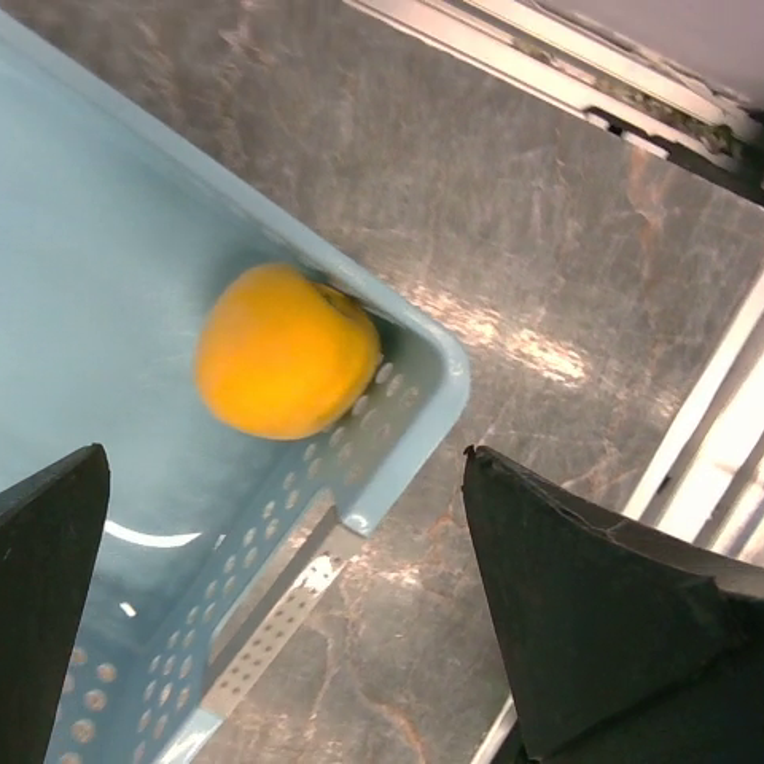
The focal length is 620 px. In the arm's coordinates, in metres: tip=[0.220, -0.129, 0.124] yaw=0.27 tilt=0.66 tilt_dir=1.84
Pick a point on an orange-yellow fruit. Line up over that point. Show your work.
Orange-yellow fruit: at (284, 349)
Spot straight below the gripper: (284, 396)
Offset right in the picture ≈ 0.000 m
Offset up in the picture ≈ 0.016 m
Picture right, in the arm's axes = (cos(yaw), sin(yaw)) = (cos(0.27), sin(0.27)) = (0.964, 0.267)
Picture up, in the arm's axes = (-sin(yaw), cos(yaw)) = (-0.267, 0.964)
Move = offset right × picture right + offset up × picture up = 0.000 × (0.964, 0.267) + 0.016 × (-0.267, 0.964) = (-0.004, 0.015) m
Goal = tip + move = (0.220, -0.129) + (-0.004, 0.015) = (0.216, -0.114) m
Distance to move = √((-0.004)² + 0.015²) = 0.016 m
Already lined up (within 0.02 m)? 0.016 < 0.02, so yes
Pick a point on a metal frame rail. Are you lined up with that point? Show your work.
Metal frame rail: at (723, 413)
Spot straight below the gripper: (284, 396)
Offset right in the picture ≈ 0.194 m
Offset up in the picture ≈ -0.024 m
Picture right, in the arm's axes = (cos(yaw), sin(yaw)) = (cos(0.27), sin(0.27)) = (0.964, 0.267)
Picture up, in the arm's axes = (-sin(yaw), cos(yaw)) = (-0.267, 0.964)
Move = offset right × picture right + offset up × picture up = 0.194 × (0.964, 0.267) + (-0.024) × (-0.267, 0.964) = (0.193, 0.029) m
Goal = tip + move = (0.220, -0.129) + (0.193, 0.029) = (0.413, -0.100) m
Distance to move = √(0.193² + 0.029²) = 0.195 m
Lined up (within 0.02 m)? 0.195 ≥ 0.02, so no
